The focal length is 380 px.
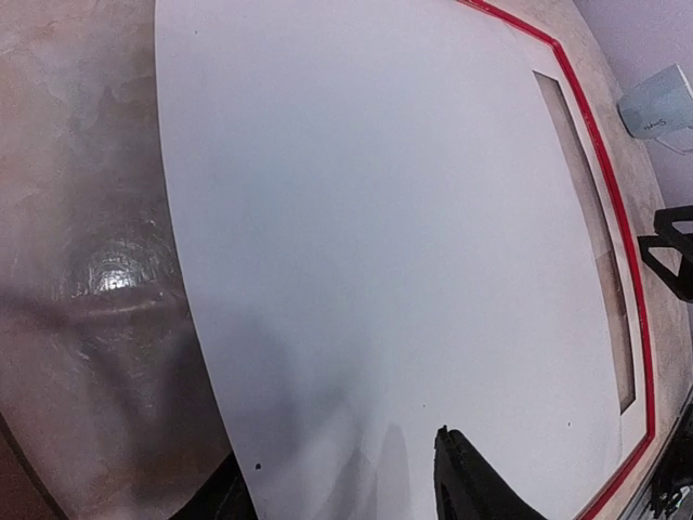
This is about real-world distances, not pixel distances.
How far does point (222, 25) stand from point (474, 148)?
0.154 m

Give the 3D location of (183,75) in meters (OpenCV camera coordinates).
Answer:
(-0.071, -0.080, 0.142)

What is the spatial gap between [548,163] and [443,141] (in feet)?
0.359

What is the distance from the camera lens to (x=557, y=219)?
23.9 cm

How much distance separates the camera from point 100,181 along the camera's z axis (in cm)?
12.3

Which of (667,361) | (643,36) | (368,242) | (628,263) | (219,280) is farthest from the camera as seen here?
(643,36)

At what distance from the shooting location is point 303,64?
0.168 m

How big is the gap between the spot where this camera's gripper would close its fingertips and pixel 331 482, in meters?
0.051

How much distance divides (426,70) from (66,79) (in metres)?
0.192

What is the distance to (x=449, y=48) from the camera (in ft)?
0.740

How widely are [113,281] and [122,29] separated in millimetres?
119

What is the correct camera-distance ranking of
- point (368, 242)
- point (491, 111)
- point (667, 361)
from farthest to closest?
point (667, 361) > point (491, 111) > point (368, 242)

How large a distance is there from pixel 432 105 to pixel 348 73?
54 millimetres

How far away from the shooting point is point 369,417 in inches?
5.68

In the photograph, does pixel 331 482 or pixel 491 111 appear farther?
pixel 491 111

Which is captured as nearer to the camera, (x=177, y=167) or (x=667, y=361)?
(x=177, y=167)

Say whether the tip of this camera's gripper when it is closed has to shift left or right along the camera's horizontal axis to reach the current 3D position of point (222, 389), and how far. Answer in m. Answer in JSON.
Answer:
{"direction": "left", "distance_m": 0.044}

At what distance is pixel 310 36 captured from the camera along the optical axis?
0.174 metres

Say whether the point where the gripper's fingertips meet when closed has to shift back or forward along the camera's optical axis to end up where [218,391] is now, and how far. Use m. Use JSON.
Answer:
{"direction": "forward", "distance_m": 0.028}

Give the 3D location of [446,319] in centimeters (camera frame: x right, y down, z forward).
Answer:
(4.6, 2.7, 17.2)

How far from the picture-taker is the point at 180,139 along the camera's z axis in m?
0.136

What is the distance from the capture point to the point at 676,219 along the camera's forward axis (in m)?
0.210

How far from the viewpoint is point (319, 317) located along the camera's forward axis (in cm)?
14.4

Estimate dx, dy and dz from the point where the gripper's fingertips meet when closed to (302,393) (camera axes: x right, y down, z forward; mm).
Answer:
(-18, -2, 40)

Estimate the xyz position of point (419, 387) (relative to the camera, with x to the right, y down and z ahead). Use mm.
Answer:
(31, 55, 158)

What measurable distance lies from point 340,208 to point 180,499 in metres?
0.133

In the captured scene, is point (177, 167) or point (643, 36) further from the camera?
point (643, 36)
